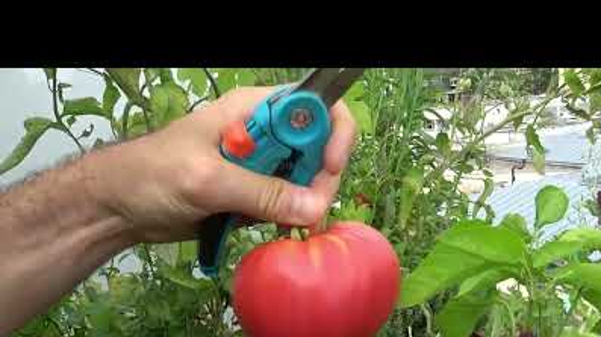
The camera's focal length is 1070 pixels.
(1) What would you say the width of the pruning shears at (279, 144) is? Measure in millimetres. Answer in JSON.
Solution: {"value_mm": 62}
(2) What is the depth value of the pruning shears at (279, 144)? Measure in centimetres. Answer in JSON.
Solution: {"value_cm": 70.2}
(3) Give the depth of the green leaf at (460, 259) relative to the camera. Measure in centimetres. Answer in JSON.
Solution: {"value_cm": 72.8}
